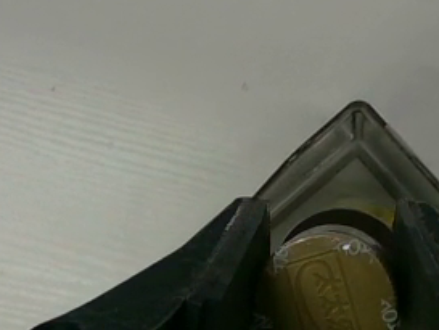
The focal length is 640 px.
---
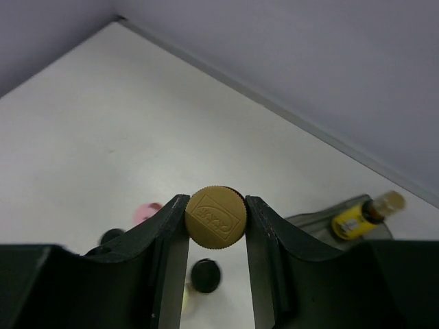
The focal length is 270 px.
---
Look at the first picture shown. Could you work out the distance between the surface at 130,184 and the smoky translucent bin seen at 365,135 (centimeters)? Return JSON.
{"estimate_cm": 13.2}
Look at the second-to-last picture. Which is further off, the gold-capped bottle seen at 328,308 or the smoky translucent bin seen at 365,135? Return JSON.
{"estimate": "smoky translucent bin"}
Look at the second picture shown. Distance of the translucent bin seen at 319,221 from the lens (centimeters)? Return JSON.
{"estimate_cm": 47.7}
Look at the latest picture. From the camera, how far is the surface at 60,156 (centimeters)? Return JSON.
{"estimate_cm": 51.8}
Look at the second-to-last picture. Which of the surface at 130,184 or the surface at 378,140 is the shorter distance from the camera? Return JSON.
{"estimate": "surface at 378,140"}
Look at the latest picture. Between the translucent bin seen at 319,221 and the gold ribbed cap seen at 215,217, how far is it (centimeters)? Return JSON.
{"estimate_cm": 41.2}
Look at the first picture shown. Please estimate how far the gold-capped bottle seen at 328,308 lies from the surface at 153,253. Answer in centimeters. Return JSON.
{"estimate_cm": 21.1}
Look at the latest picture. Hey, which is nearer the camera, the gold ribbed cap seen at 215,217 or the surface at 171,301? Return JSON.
{"estimate": "surface at 171,301"}
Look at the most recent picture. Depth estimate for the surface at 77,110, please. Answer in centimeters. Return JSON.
{"estimate_cm": 57.0}
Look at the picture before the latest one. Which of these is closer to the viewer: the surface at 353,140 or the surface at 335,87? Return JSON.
{"estimate": "surface at 353,140"}
